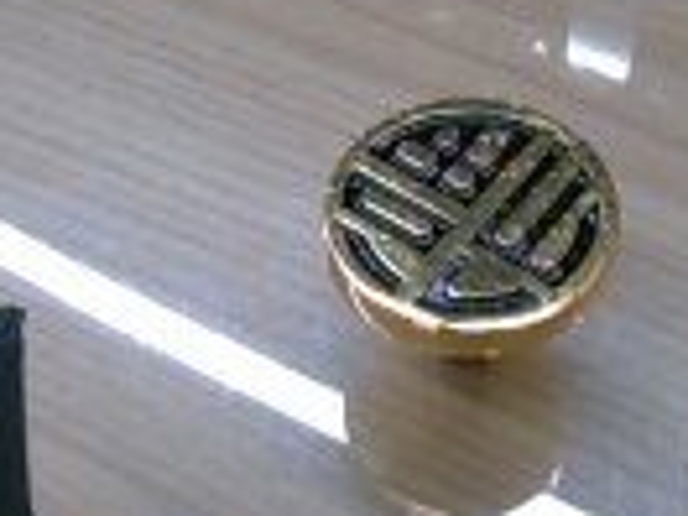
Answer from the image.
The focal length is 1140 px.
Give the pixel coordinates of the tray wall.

not found

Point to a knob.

[471, 221]

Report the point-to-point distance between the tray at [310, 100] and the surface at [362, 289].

not in view

